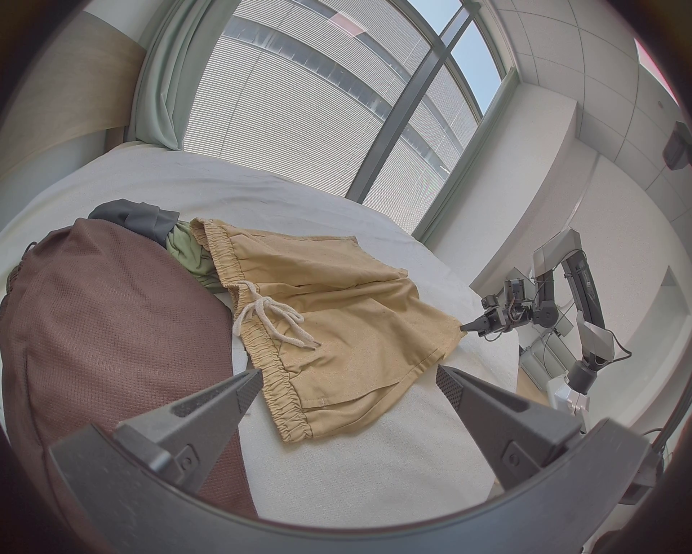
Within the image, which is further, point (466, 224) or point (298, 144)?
point (466, 224)

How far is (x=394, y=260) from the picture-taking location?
676 mm

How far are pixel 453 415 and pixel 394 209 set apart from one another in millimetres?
1760

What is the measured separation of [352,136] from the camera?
1180 millimetres

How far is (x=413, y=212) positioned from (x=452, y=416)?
1.947 m

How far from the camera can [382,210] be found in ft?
5.515

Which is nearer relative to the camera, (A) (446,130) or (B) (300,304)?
(B) (300,304)

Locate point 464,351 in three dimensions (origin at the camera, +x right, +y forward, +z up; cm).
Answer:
(30.1, 40.8, -18.7)

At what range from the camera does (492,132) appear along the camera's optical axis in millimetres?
1385

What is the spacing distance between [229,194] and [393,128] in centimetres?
134.3

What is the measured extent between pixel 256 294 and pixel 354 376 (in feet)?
0.503

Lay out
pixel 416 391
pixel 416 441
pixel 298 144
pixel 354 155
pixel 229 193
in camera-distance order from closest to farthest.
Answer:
1. pixel 416 441
2. pixel 416 391
3. pixel 229 193
4. pixel 298 144
5. pixel 354 155

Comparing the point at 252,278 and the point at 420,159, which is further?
the point at 420,159

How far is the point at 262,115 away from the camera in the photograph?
80.9 cm

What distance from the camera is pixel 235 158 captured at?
2.968 feet

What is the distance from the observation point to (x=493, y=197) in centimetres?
152.6

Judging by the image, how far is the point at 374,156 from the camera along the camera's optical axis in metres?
1.306

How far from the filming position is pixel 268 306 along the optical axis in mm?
203

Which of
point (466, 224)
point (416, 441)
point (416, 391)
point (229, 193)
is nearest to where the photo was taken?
point (416, 441)

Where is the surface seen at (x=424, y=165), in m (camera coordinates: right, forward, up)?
(0.734, 1.519, 1.052)

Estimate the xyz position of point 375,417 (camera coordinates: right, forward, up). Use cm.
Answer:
(3.4, 18.6, -16.4)

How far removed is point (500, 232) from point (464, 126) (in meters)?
1.147

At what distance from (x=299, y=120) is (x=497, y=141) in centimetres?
203.8
